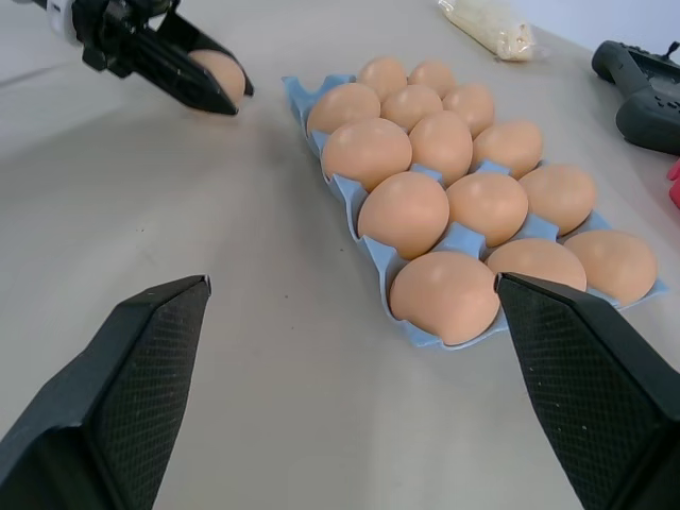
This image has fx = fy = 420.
**Which is the closer of the two, the surface at (507, 194) or the surface at (232, 62)?**
surface at (507, 194)

**Give the depth of the surface at (332, 256) relative to the camera. Use cm.**
23.0

**Which is the more faraway one, the surface at (391, 179) or the surface at (118, 71)?**
surface at (118, 71)

